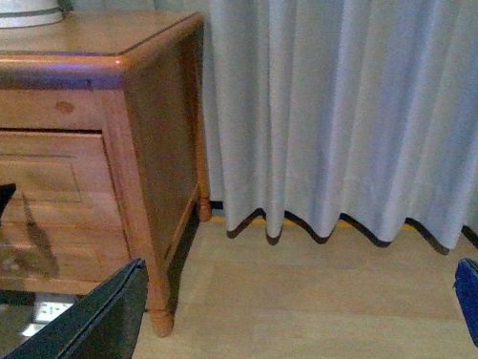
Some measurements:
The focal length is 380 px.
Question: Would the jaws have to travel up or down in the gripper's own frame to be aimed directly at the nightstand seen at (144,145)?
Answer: down

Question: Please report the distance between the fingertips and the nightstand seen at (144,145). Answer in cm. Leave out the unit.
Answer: 44.6

